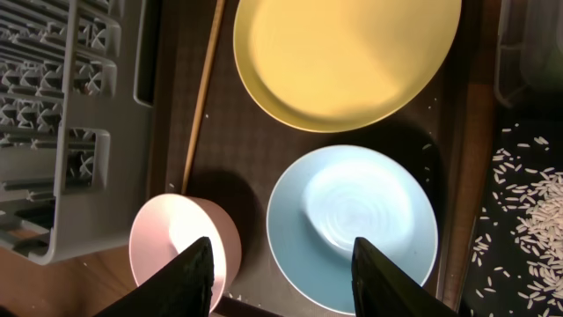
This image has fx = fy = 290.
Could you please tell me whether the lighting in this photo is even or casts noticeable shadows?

The lighting casts noticeable dark shadows beside some of the dishes.

Let me know the depth of the spot at [180, 238].

Roughly 31.5 centimetres.

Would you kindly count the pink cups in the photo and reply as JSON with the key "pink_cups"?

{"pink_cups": 1}

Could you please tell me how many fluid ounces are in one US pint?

There are 16 US fluid ounces in one US pint.

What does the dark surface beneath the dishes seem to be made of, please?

It seems to be made of wood, or something with a wood-like finish.

